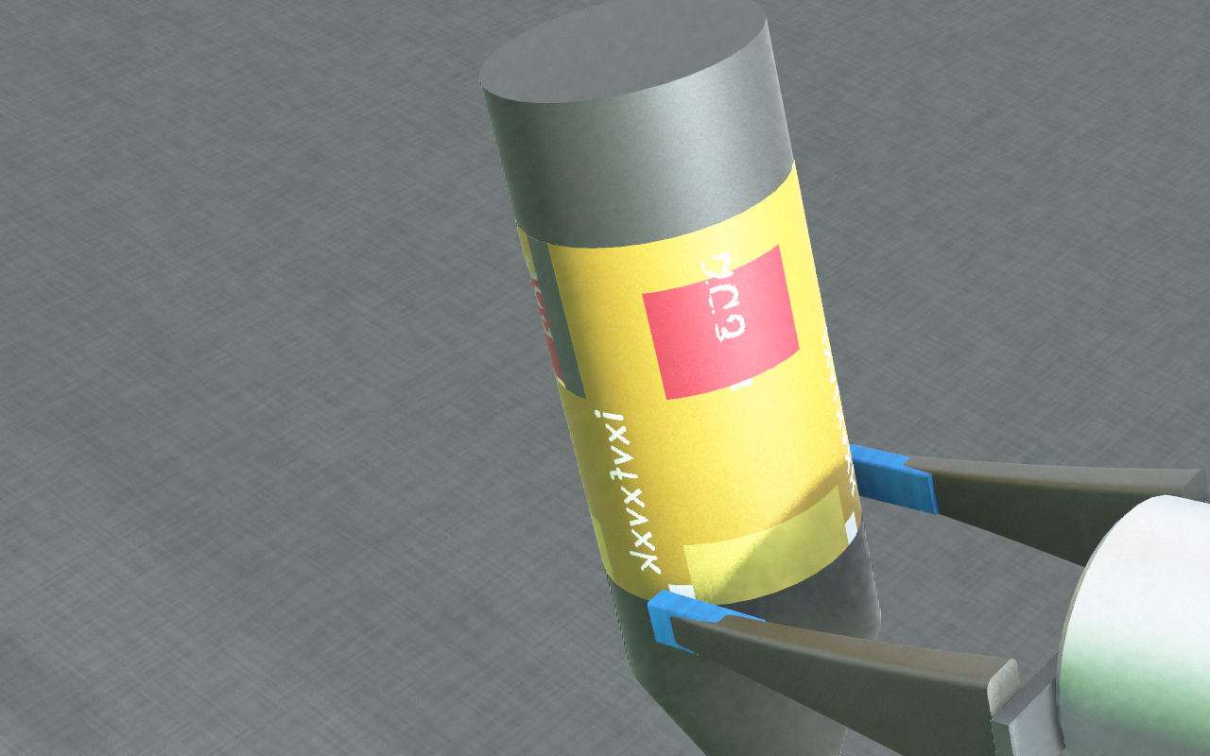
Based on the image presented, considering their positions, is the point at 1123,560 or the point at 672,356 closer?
the point at 1123,560

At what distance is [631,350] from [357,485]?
0.663m

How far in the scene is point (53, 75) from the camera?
1567mm

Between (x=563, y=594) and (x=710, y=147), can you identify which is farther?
(x=563, y=594)

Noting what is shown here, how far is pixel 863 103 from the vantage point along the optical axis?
161.2 centimetres

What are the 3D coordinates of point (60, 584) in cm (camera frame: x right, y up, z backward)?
(-27.7, -10.5, -115.0)

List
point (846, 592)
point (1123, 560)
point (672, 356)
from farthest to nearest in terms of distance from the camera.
point (846, 592), point (672, 356), point (1123, 560)

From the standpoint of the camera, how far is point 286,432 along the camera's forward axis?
1263 mm

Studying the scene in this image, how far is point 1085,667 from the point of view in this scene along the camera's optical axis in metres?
0.532

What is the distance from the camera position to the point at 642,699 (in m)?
1.111

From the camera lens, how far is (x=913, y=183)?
60.11 inches

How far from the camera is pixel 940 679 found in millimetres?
541

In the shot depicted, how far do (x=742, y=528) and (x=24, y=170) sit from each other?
0.967 m

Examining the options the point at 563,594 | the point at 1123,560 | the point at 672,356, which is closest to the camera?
the point at 1123,560

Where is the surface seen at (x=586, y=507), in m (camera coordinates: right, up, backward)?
(-0.010, -0.071, -1.227)

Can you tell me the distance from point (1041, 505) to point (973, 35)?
113.9 cm

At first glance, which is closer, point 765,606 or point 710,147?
point 710,147

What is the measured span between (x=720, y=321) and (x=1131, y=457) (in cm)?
76.7

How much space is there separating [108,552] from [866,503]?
1.343 ft

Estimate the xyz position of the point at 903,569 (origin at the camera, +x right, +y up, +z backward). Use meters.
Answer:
(0.159, -0.102, -1.203)

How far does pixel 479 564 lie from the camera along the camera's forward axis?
118.4cm

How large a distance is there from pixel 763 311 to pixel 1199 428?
2.624 feet

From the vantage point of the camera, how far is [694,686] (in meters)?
0.636
